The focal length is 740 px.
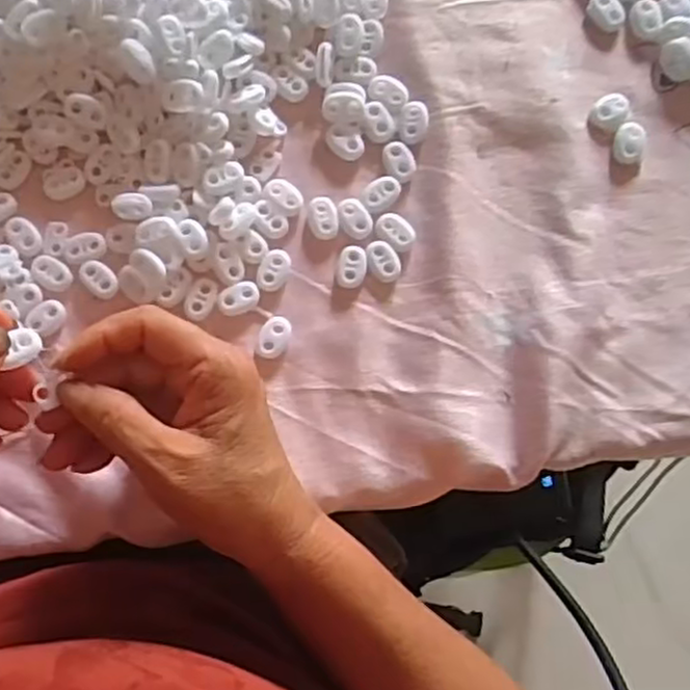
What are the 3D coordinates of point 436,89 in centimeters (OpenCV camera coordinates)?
(4.7, -13.5, 41.7)

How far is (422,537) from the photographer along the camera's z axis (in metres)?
0.660

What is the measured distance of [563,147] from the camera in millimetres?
417

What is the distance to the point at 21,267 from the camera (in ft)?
1.208

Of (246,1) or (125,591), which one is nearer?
(125,591)

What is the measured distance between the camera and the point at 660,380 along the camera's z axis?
398 mm

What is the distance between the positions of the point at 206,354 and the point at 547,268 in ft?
0.634

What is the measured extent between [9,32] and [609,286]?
1.087ft

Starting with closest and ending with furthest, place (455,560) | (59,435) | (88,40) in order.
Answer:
(59,435)
(88,40)
(455,560)

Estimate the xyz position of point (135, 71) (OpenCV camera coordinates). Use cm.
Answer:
(-10.7, -13.8, 37.7)

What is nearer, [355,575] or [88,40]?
[355,575]

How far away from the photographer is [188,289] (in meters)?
0.377

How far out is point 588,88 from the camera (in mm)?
431

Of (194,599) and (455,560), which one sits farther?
(455,560)

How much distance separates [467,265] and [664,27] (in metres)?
0.174

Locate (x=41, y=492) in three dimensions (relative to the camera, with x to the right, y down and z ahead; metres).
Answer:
(-0.151, 0.073, 0.348)

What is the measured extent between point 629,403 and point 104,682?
284mm

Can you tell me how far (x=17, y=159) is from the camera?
1.259ft

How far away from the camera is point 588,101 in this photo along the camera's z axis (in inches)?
16.82

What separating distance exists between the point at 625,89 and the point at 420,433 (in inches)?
8.79

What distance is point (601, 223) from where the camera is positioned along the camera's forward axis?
1.338ft

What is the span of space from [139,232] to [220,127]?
0.069 metres

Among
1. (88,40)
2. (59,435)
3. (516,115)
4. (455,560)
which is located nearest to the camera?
(59,435)
